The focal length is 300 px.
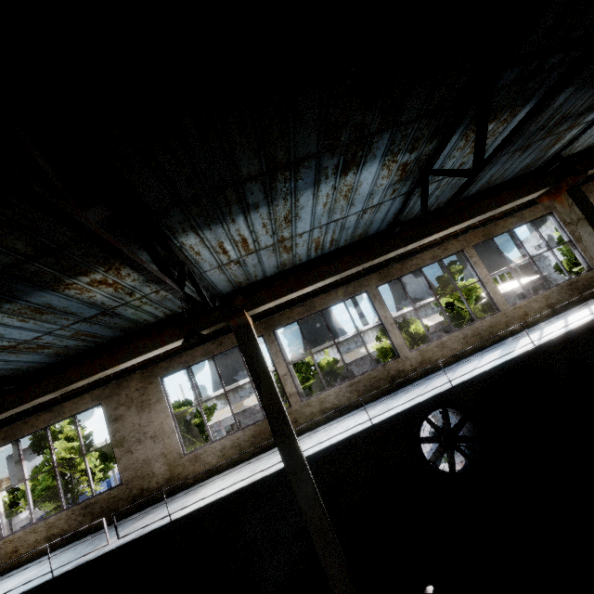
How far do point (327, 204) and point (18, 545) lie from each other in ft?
43.9

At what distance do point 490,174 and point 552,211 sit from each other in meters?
3.41

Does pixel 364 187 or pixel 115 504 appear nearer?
pixel 364 187

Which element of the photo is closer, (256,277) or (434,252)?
(256,277)

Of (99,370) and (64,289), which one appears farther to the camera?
(99,370)

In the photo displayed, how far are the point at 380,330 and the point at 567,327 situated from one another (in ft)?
61.8

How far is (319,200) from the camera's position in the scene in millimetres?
7457

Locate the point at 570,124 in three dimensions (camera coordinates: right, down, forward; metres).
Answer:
(8.79, -5.53, 9.55)

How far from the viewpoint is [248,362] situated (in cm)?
731

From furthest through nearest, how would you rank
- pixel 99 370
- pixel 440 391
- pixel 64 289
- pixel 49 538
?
pixel 49 538 → pixel 440 391 → pixel 99 370 → pixel 64 289

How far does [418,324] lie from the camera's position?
86.4 feet

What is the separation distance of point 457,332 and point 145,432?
36.2 ft

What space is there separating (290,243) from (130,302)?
4887 mm

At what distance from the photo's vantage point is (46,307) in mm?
6871

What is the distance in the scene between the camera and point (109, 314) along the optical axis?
27.7ft

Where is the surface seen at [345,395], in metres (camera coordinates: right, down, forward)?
(1.63, 3.30, 9.93)

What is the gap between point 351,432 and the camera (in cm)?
748

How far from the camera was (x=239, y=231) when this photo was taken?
7.28 metres

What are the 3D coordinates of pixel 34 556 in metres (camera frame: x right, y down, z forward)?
(-7.72, 7.64, 8.75)

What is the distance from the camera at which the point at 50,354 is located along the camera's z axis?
9.32 meters

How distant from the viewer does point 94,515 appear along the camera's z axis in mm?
9016

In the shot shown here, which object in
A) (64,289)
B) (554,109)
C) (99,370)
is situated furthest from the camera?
(554,109)

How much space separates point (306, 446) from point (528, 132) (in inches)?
438
